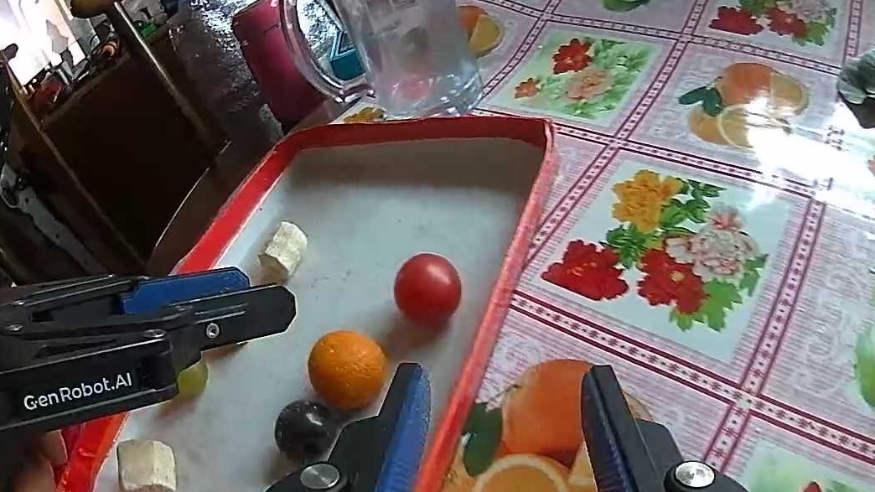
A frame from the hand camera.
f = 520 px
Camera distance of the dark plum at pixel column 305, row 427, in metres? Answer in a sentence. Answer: From the viewpoint of this photo, the dark plum at pixel column 305, row 427 is 0.193 m away.
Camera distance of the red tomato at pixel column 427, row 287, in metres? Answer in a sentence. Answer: From the viewpoint of this photo, the red tomato at pixel column 427, row 287 is 0.225 m away.
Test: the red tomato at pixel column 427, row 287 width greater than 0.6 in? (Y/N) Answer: Y
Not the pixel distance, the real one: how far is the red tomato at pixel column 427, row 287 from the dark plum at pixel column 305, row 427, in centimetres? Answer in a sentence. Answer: From the red tomato at pixel column 427, row 287 to the dark plum at pixel column 305, row 427 it is 8.1 cm.
